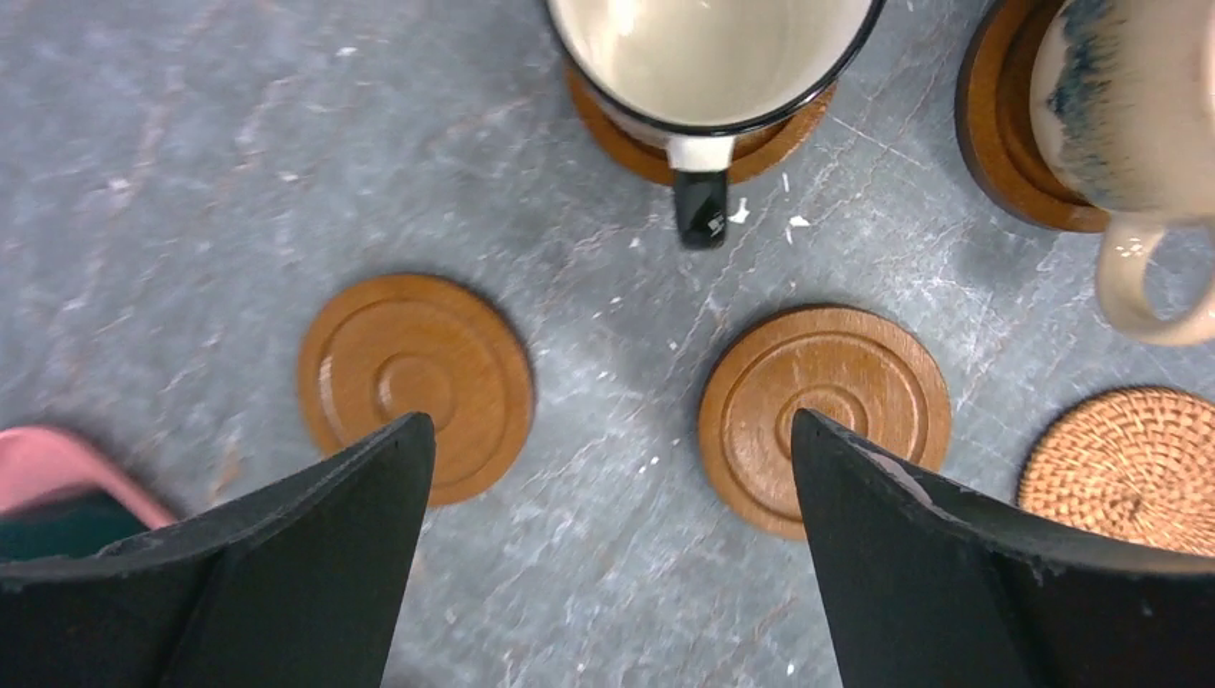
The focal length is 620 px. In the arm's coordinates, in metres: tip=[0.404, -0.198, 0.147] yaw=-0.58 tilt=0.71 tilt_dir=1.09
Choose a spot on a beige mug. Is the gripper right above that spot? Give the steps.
Beige mug: pixel (1124, 68)
Going straight down, the gripper lands at: (636, 335)
Gap right in the image ≈ 0.142 m
Gap up in the image ≈ 0.090 m
Image right, in the arm's axes = (cos(yaw), sin(yaw)) = (cos(-0.58), sin(-0.58)) = (0.836, -0.548)
Image up, in the arm's axes = (-sin(yaw), cos(yaw)) = (0.548, 0.836)
Move = gap right · image right + gap up · image up = 0.142 · (0.836, -0.548) + 0.090 · (0.548, 0.836) = (0.168, -0.003) m
Target = tip + move = (0.404, -0.198) + (0.168, -0.003) = (0.572, -0.201) m
Distance to move = √(0.168² + (-0.003)²) = 0.168 m
Lined up (within 0.02 m)? 0.168 ≥ 0.02, so no
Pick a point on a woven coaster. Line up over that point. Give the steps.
Woven coaster: pixel (1119, 472)
Going straight down, the gripper lands at: (636, 335)
Gap right in the image ≈ 0.215 m
Gap up in the image ≈ -0.062 m
Image right, in the arm's axes = (cos(yaw), sin(yaw)) = (cos(-0.58), sin(-0.58)) = (0.836, -0.548)
Image up, in the arm's axes = (-sin(yaw), cos(yaw)) = (0.548, 0.836)
Move = gap right · image right + gap up · image up = 0.215 · (0.836, -0.548) + (-0.062) · (0.548, 0.836) = (0.146, -0.170) m
Target = tip + move = (0.404, -0.198) + (0.146, -0.170) = (0.550, -0.368) m
Distance to move = √(0.146² + (-0.170)²) = 0.224 m
Lined up before the move (within 0.02 m)? 0.224 ≥ 0.02, so no
